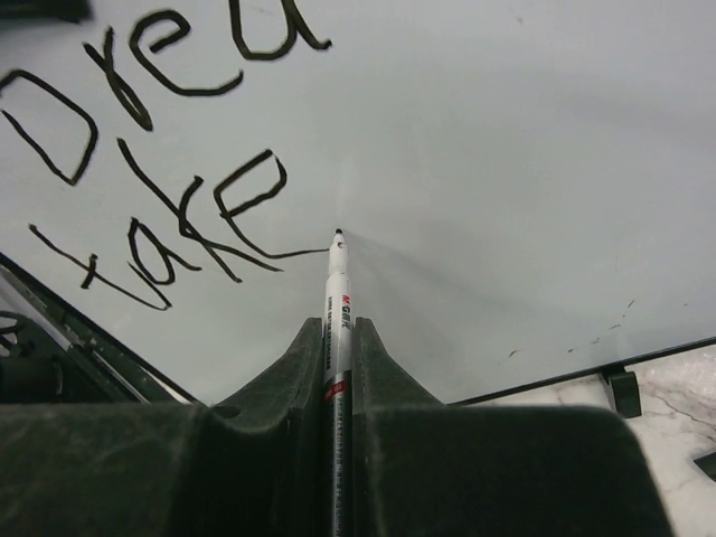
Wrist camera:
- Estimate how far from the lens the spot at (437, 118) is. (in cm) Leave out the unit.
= 16.2
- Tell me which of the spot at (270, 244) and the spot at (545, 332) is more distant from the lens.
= spot at (545, 332)
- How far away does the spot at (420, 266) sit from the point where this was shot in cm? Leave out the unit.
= 20.8
